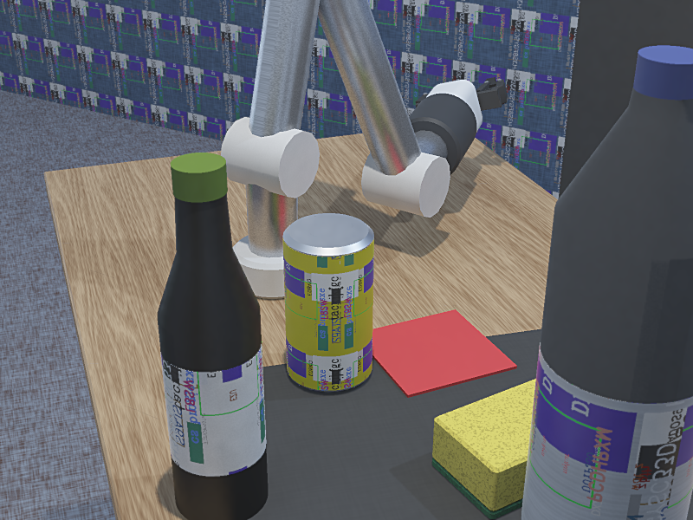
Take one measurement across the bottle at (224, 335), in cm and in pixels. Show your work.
Real size ≈ 5.8 cm
Edges: (159, 339), (261, 334)
Size in the image = √((261 − 159)² + (339 − 334)²) = 102 px
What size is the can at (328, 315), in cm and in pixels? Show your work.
Real size ≈ 13.3 cm
Edges: (328, 213), (328, 392)
Size in the image = 392 − 213 = 179 px
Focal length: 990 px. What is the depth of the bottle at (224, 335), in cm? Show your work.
Depth = focal length × real size / size in the image = 990 × 5.8 / 102 = 56.3 cm
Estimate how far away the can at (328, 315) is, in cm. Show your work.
Depth = focal length × real size / size in the image = 990 × 13.3 / 179 = 73.6 cm
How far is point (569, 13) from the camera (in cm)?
297.9
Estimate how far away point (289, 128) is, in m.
0.830
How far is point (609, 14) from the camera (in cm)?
123.3
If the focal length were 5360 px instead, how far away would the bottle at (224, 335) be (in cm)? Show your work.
Depth = focal length × real size / size in the image = 5360 × 5.8 / 102 = 304.8 cm
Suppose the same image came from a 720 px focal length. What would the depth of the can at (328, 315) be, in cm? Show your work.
Depth = focal length × real size / size in the image = 720 × 13.3 / 179 = 53.5 cm
